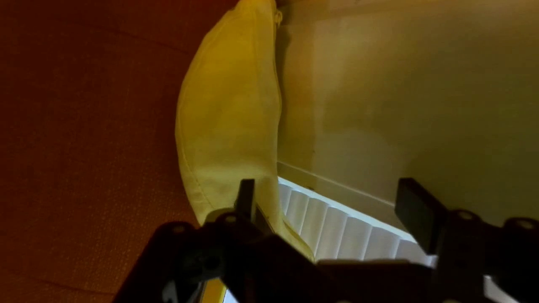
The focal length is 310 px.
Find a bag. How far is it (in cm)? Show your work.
Pixel: (229, 110)
Endpoints: (176, 142), (278, 129)
Span in the image = sqrt((278 - 176)^2 + (142 - 129)^2) = 103 px
Real span: about 6.6 cm
Distance from the camera = focal length * real span / span in the image = 310 * 6.6 / 103 = 19.9 cm
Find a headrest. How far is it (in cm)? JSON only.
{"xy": [93, 126], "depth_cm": 22.1}
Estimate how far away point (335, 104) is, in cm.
20.4
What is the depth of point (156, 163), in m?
0.23
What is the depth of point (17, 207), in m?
0.23
